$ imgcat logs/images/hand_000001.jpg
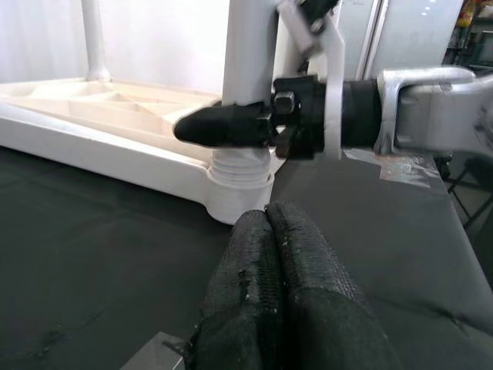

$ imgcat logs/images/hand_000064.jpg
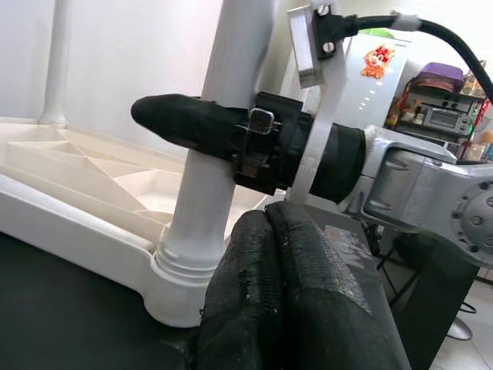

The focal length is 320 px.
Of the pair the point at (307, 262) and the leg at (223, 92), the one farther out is the leg at (223, 92).
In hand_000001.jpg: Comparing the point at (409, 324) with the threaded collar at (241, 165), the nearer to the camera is the point at (409, 324).
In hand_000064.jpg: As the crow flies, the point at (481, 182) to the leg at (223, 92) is 6.2 inches.
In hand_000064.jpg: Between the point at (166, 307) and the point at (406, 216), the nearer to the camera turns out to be the point at (406, 216).
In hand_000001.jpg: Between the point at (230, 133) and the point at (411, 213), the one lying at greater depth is the point at (411, 213).
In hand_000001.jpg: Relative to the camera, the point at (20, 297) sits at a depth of 6.9 inches.
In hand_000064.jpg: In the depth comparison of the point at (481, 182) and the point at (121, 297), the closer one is the point at (481, 182).
